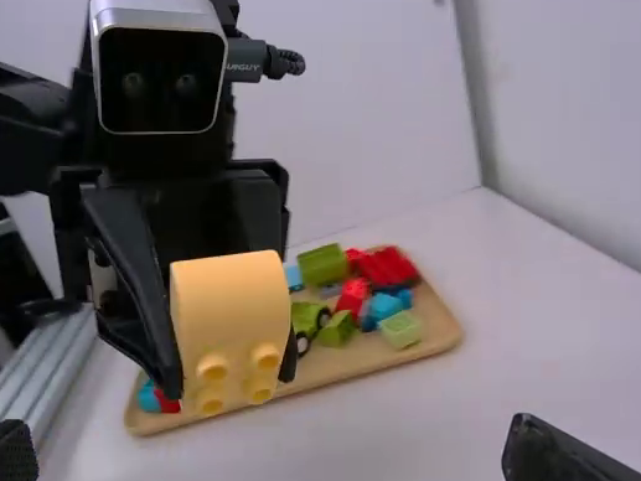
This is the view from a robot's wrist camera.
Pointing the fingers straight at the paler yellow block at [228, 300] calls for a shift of 0.01 metres to the left and 0.01 metres up.
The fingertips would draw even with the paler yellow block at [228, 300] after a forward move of 0.05 metres.
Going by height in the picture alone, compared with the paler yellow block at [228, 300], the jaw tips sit lower.
